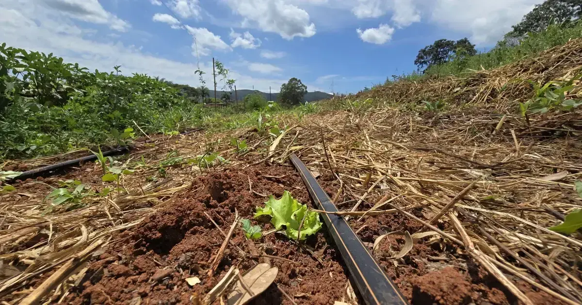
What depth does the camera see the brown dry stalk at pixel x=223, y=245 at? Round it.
Approx. 35 cm.
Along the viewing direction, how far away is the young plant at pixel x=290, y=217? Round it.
Approx. 40 cm.
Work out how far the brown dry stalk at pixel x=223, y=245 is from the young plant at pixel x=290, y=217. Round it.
Approx. 9 cm.
